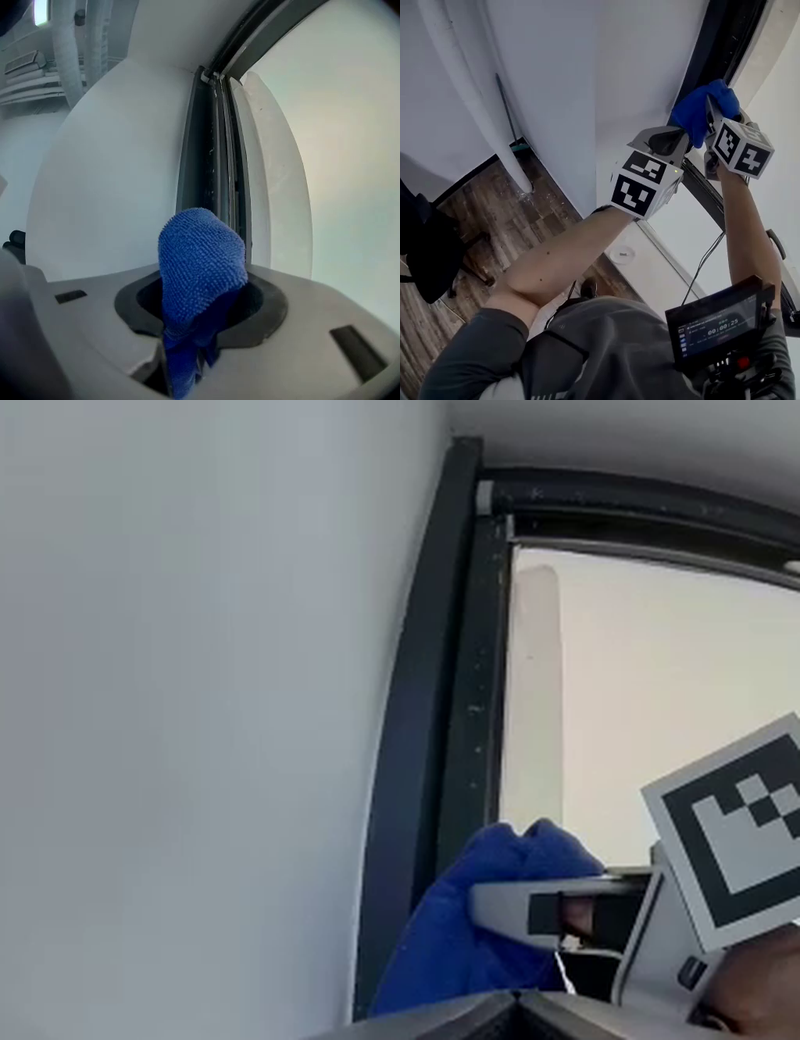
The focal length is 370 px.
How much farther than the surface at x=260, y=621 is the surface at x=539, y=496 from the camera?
roughly 22.3 centimetres
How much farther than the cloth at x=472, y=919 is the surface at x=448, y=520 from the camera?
roughly 20.1 centimetres
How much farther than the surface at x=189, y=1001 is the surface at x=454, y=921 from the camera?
roughly 7.6 centimetres
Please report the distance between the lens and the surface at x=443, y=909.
roughly 18.2 centimetres
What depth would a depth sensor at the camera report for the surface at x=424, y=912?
roughly 18.5 centimetres
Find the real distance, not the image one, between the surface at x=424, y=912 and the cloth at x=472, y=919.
roughly 2.8 centimetres
